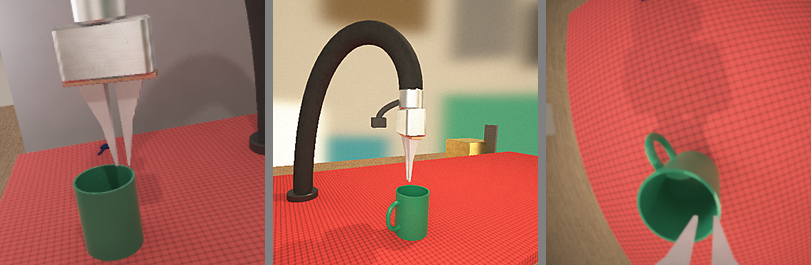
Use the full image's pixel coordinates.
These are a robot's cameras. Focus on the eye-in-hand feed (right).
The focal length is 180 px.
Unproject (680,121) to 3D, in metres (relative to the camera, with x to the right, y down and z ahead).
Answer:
(0.003, -0.015, 0.241)

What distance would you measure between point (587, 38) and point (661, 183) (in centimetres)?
29.0

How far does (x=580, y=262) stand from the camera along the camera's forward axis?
1.485 metres

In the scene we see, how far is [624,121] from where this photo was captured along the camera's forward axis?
26.0 centimetres

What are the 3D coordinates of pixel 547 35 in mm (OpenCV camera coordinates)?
(-1555, -1014, 1405)

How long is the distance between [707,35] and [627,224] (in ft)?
1.079

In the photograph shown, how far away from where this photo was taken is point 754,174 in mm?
223

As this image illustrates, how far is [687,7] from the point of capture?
9.09 inches

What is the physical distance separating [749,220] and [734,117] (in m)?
0.159

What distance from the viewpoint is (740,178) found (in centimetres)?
22.8

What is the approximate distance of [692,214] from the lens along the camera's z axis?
0.205 meters

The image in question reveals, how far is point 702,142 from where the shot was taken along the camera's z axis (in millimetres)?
236

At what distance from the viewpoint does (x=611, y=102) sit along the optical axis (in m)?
0.265

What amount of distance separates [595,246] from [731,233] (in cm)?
176.5
